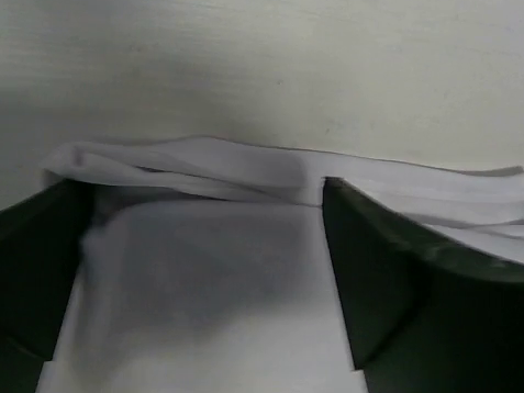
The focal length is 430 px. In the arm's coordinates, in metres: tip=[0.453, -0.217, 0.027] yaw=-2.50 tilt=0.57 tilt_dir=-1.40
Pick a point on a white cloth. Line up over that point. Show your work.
White cloth: at (204, 296)
Where the gripper would land: (200, 177)
Gap right in the image ≈ 0.001 m
Gap up in the image ≈ -0.056 m
Image right, in the arm's axes = (cos(yaw), sin(yaw)) = (cos(-2.50), sin(-2.50)) = (-0.801, -0.598)
Image up, in the arm's axes = (-sin(yaw), cos(yaw)) = (0.598, -0.801)
Move = gap right × image right + gap up × image up = 0.001 × (-0.801, -0.598) + (-0.056) × (0.598, -0.801) = (-0.034, 0.044) m
Goal = tip + move = (0.453, -0.217) + (-0.034, 0.044) = (0.419, -0.173) m
Length of the move = √((-0.034)² + 0.044²) = 0.056 m
Already lined up (within 0.02 m)? 0.056 ≥ 0.02, so no
